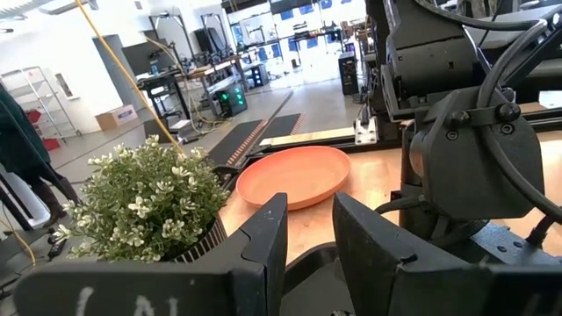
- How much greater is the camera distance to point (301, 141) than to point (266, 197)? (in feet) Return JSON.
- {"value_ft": 0.6}
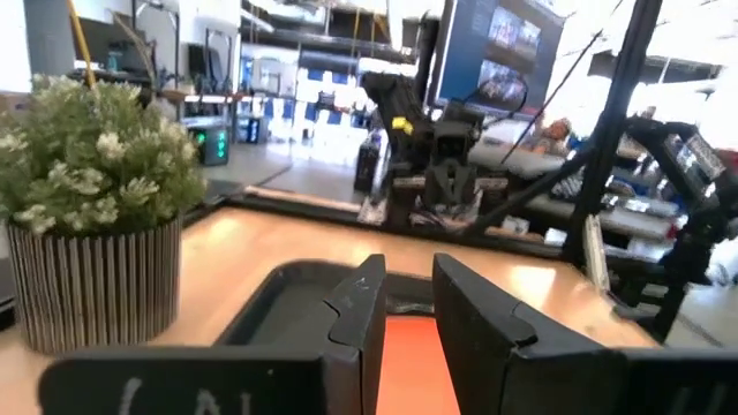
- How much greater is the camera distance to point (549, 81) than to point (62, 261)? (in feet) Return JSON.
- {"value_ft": 3.8}
